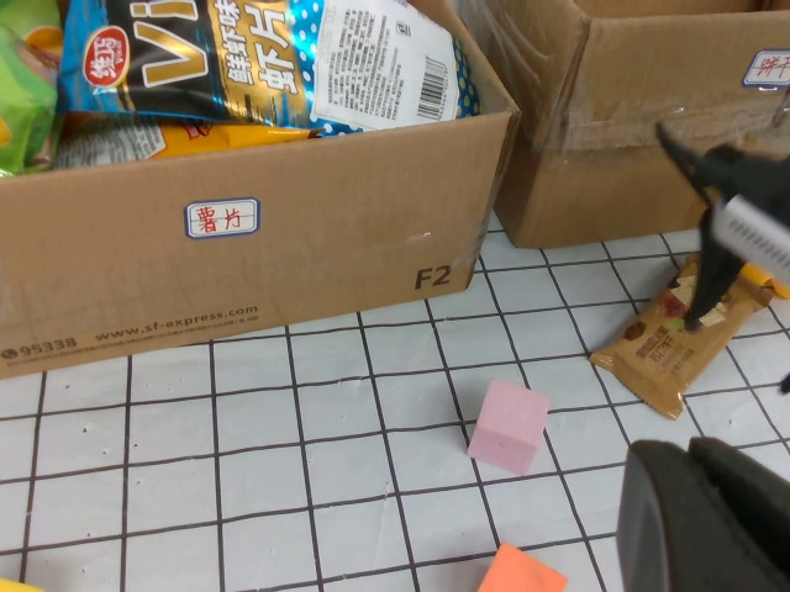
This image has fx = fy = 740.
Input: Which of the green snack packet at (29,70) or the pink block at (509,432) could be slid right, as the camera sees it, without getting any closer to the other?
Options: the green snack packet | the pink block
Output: the pink block
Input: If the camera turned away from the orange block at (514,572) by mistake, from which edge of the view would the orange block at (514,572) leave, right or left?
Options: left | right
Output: right
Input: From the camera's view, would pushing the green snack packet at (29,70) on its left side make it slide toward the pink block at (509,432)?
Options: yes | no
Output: yes
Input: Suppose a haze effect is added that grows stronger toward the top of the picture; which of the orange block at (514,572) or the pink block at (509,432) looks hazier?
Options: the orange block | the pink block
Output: the pink block
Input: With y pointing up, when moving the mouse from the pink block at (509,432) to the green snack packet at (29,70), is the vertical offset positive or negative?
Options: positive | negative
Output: positive
